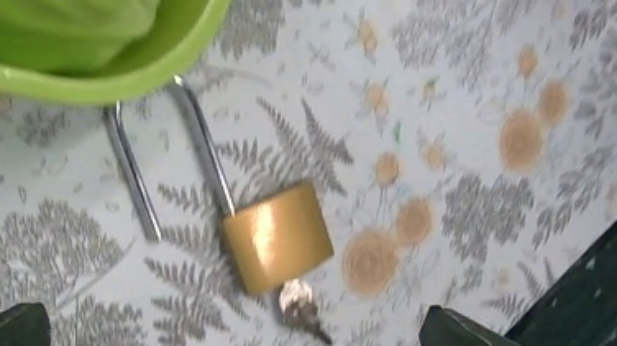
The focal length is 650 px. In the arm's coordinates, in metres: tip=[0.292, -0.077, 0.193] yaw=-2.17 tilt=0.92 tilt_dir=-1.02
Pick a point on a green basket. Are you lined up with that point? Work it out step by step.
Green basket: at (186, 15)
Going straight down, the gripper lands at: (66, 258)
Offset right in the image ≈ 0.030 m
Offset up in the image ≈ 0.098 m
Image right, in the arm's axes = (cos(yaw), sin(yaw)) = (cos(-2.17), sin(-2.17)) = (-0.564, -0.826)
Image up, in the arm's axes = (-sin(yaw), cos(yaw)) = (0.826, -0.564)
Move = offset right * image right + offset up * image up = 0.030 * (-0.564, -0.826) + 0.098 * (0.826, -0.564) = (0.064, -0.080) m
Goal = tip + move = (0.292, -0.077) + (0.064, -0.080) = (0.356, -0.157) m
Length of the move = sqrt(0.064^2 + (-0.080)^2) = 0.102 m
Lined up (within 0.02 m)? 0.102 >= 0.02, so no
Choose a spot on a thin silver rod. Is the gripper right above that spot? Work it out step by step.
Thin silver rod: at (120, 154)
Going straight down, the gripper lands at: (66, 258)
Offset right in the image ≈ 0.026 m
Offset up in the image ≈ 0.049 m
Image right, in the arm's axes = (cos(yaw), sin(yaw)) = (cos(-2.17), sin(-2.17)) = (-0.564, -0.826)
Image up, in the arm's axes = (-sin(yaw), cos(yaw)) = (0.826, -0.564)
Move = offset right * image right + offset up * image up = 0.026 * (-0.564, -0.826) + 0.049 * (0.826, -0.564) = (0.026, -0.049) m
Goal = tip + move = (0.292, -0.077) + (0.026, -0.049) = (0.318, -0.126) m
Length of the move = sqrt(0.026^2 + (-0.049)^2) = 0.055 m
Lined up (within 0.02 m)? 0.055 >= 0.02, so no
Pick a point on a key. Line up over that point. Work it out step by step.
Key: at (299, 310)
Going straight down, the gripper lands at: (66, 258)
Offset right in the image ≈ 0.129 m
Offset up in the image ≈ -0.034 m
Image right, in the arm's axes = (cos(yaw), sin(yaw)) = (cos(-2.17), sin(-2.17)) = (-0.564, -0.826)
Image up, in the arm's axes = (-sin(yaw), cos(yaw)) = (0.826, -0.564)
Move = offset right * image right + offset up * image up = 0.129 * (-0.564, -0.826) + (-0.034) * (0.826, -0.564) = (-0.101, -0.087) m
Goal = tip + move = (0.292, -0.077) + (-0.101, -0.087) = (0.191, -0.164) m
Length of the move = sqrt((-0.101)^2 + (-0.087)^2) = 0.133 m
Lined up before the move (within 0.02 m)? 0.133 >= 0.02, so no
